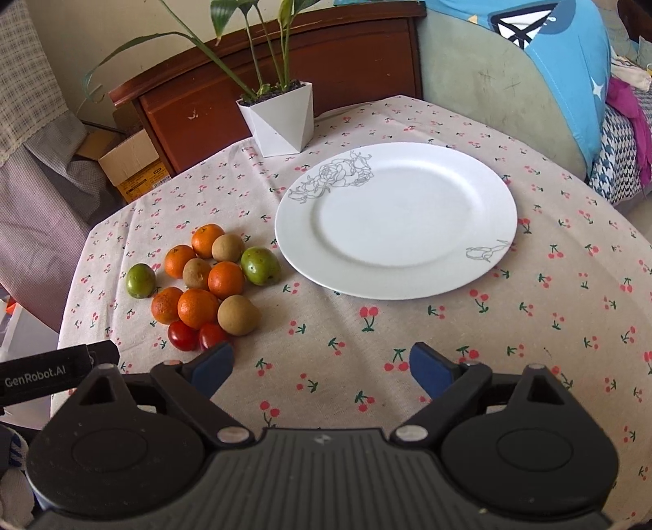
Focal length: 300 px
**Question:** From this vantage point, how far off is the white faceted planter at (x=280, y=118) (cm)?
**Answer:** About 32.8 cm

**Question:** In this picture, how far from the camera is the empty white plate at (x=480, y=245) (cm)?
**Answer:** About 19.2 cm

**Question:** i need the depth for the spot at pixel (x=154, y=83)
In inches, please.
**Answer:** About 11.6 in

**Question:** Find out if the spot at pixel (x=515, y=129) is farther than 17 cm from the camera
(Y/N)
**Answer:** Y

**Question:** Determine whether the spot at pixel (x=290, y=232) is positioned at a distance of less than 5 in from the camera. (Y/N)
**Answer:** N

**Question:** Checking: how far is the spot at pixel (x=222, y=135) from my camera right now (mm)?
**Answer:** About 401 mm

